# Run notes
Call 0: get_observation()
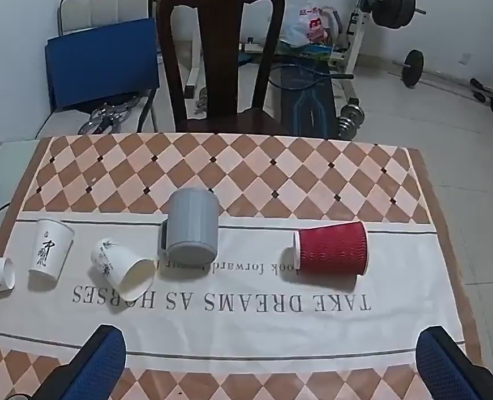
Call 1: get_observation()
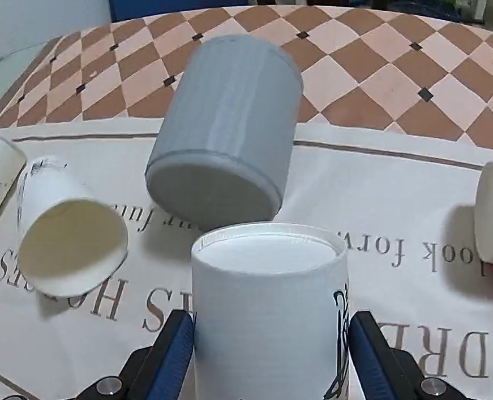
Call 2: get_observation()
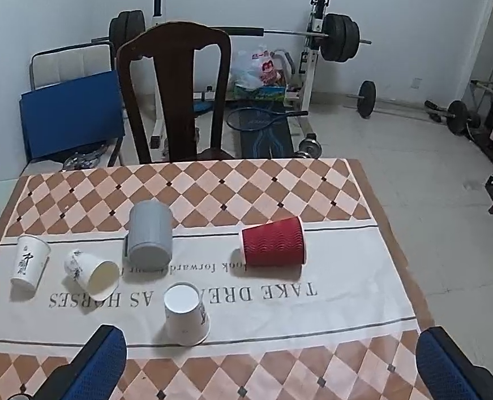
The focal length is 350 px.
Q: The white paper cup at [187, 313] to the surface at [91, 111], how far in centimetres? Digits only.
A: 110.3
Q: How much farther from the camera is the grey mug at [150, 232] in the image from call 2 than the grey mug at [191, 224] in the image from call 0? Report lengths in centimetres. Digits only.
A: 9.7
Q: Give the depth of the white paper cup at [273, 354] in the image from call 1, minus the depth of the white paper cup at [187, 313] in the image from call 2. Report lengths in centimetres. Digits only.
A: -37.8
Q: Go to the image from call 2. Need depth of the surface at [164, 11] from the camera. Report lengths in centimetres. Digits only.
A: 201.3
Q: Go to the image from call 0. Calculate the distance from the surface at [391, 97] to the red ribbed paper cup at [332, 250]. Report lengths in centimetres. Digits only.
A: 202.6
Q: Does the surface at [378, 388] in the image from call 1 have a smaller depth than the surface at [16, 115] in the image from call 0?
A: yes
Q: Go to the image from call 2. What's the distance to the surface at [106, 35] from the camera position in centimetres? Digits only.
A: 204.1
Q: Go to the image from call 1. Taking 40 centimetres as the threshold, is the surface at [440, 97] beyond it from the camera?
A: no
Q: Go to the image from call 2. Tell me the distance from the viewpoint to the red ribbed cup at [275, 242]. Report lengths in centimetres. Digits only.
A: 60.9
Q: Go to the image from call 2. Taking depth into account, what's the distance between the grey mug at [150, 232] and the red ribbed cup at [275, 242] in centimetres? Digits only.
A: 22.1
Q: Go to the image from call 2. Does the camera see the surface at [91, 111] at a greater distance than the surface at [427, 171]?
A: no
